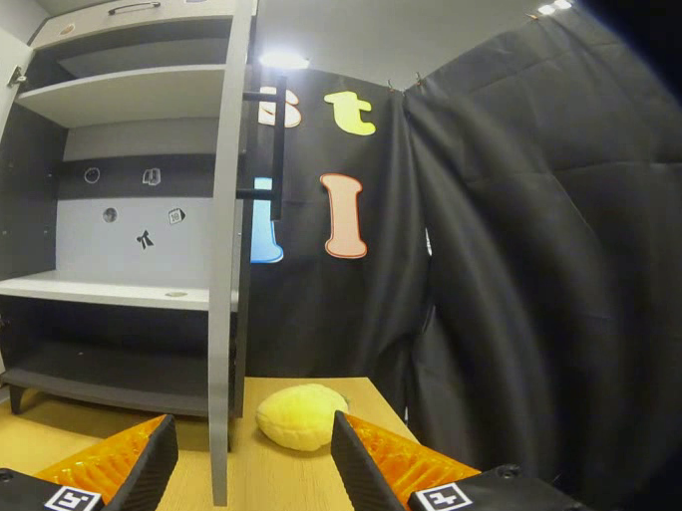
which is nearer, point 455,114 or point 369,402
Point 369,402, by the look of it.

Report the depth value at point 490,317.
That's 32.0in.

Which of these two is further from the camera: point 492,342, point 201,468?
Point 492,342 is deeper.

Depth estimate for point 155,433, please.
Roughly 3.8in.

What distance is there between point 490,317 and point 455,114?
roughly 30.1in

